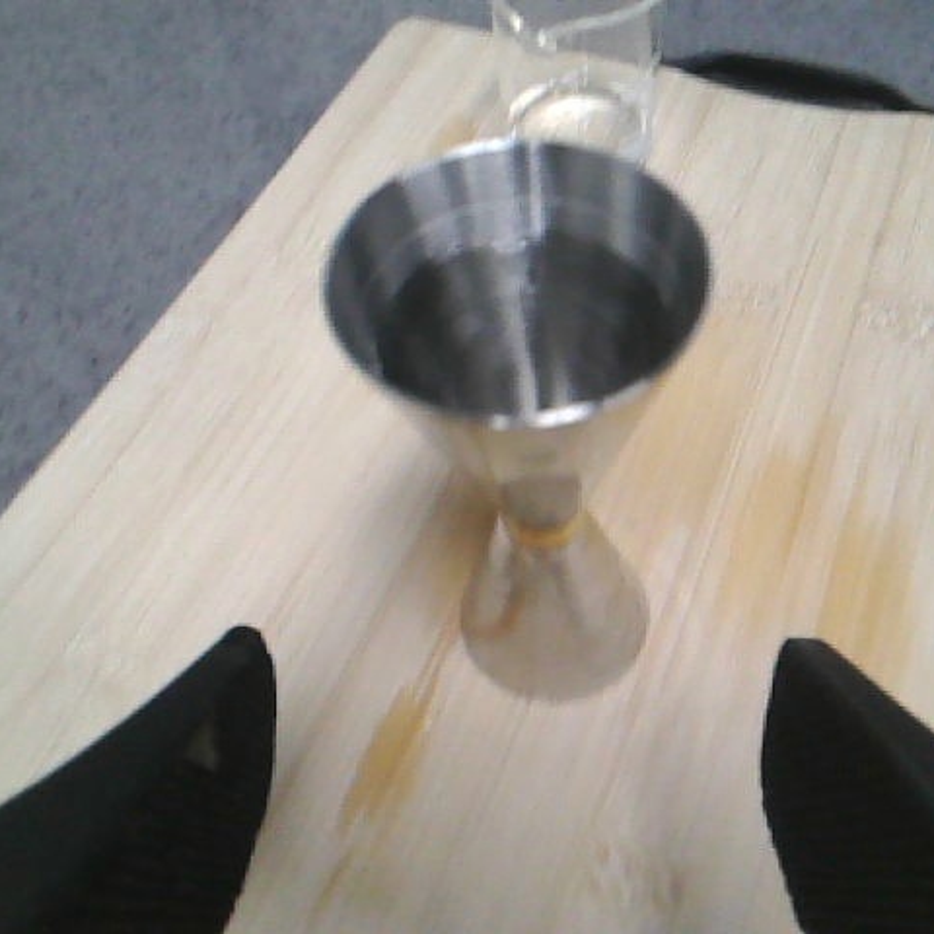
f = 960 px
<question>If the image were mistakenly rotated a full 360 degrees, which side of centre would the cutting board located at (886, 462) land on, right or left?</question>
<answer>Right</answer>
<question>If the cutting board located at (886, 462) must end up exactly halfway across the photo, which way does it travel, left or right?</question>
<answer>Left</answer>
